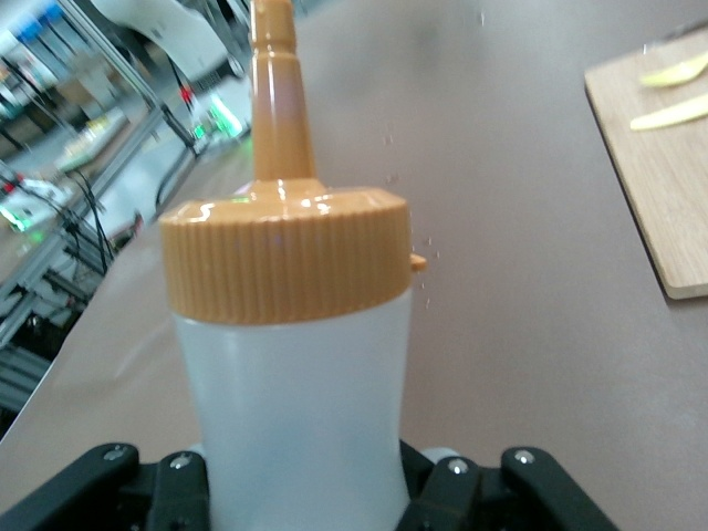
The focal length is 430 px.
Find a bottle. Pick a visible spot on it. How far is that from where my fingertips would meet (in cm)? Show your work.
Where the fingertips would meet: pixel (328, 423), depth ~ 16.4 cm
Bottle: pixel (289, 270), depth ~ 7.8 cm
Forward = object depth - fingertip depth = 7.8 - 16.4 = -8.6 cm
Right of the fingertips ~ -0.2 cm
Down from the fingertips ~ -5.9 cm
Straight-line distance = sqrt(forward**2 + right**2 + down**2) = sqrt((-8.6)**2 + (-0.2)**2 + (-5.9)**2) = 10.4 cm
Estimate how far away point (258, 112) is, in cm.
10.0
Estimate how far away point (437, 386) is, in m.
0.363
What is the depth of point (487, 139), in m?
0.551
